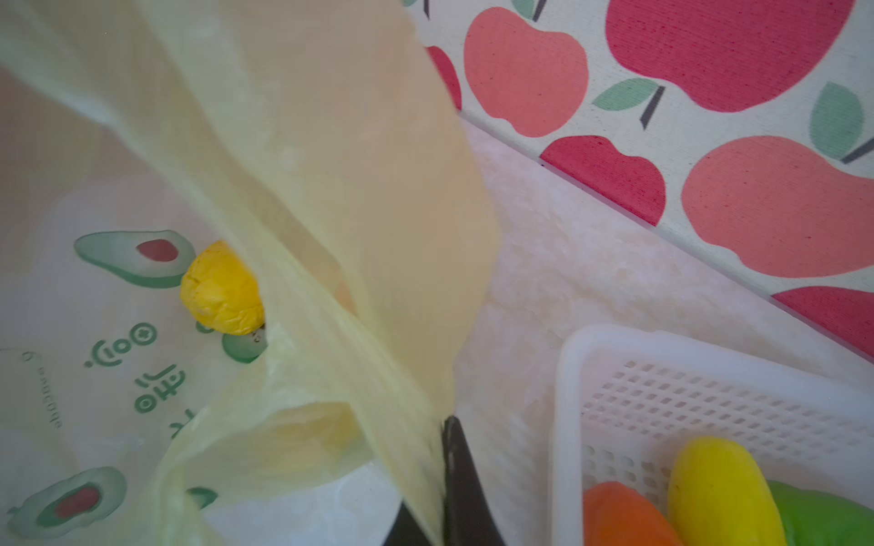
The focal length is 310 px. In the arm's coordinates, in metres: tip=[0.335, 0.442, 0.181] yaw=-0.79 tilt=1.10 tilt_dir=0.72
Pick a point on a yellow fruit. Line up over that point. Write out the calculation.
Yellow fruit: at (220, 296)
Spot straight below the gripper: (411, 470)
Offset right in the picture ~ -0.148 m
Offset up in the picture ~ 0.098 m
Picture right, in the arm's axes = (cos(yaw), sin(yaw)) = (cos(-0.79), sin(-0.79)) = (0.704, -0.710)
Picture up, in the arm's axes = (-sin(yaw), cos(yaw)) = (0.710, 0.704)
Move = offset right * picture right + offset up * picture up = -0.148 * (0.704, -0.710) + 0.098 * (0.710, 0.704) = (-0.035, 0.174) m
Target = tip + move = (0.335, 0.442) + (-0.035, 0.174) = (0.300, 0.616) m
Distance to move = sqrt((-0.035)**2 + 0.174**2) = 0.177 m
Lined up before the move (within 0.02 m)? 0.177 >= 0.02, so no
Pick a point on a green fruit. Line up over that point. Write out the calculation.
Green fruit: at (83, 497)
Spot straight below the gripper: (411, 470)
Offset right in the picture ~ -0.206 m
Offset up in the picture ~ -0.013 m
Picture right, in the arm's axes = (cos(yaw), sin(yaw)) = (cos(-0.79), sin(-0.79)) = (0.704, -0.710)
Picture up, in the arm's axes = (-sin(yaw), cos(yaw)) = (0.710, 0.704)
Move = offset right * picture right + offset up * picture up = -0.206 * (0.704, -0.710) + (-0.013) * (0.710, 0.704) = (-0.154, 0.137) m
Target = tip + move = (0.335, 0.442) + (-0.154, 0.137) = (0.181, 0.579) m
Distance to move = sqrt((-0.154)**2 + 0.137**2) = 0.206 m
Lined up before the move (within 0.02 m)? 0.206 >= 0.02, so no
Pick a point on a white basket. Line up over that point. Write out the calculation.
White basket: at (647, 391)
Spot straight below the gripper: (411, 470)
Offset right in the picture ~ 0.159 m
Offset up in the picture ~ 0.038 m
Picture right, in the arm's axes = (cos(yaw), sin(yaw)) = (cos(-0.79), sin(-0.79)) = (0.704, -0.710)
Picture up, in the arm's axes = (-sin(yaw), cos(yaw)) = (0.710, 0.704)
Move = offset right * picture right + offset up * picture up = 0.159 * (0.704, -0.710) + 0.038 * (0.710, 0.704) = (0.139, -0.086) m
Target = tip + move = (0.335, 0.442) + (0.139, -0.086) = (0.474, 0.356) m
Distance to move = sqrt(0.139**2 + (-0.086)**2) = 0.163 m
Lined up before the move (within 0.02 m)? 0.163 >= 0.02, so no
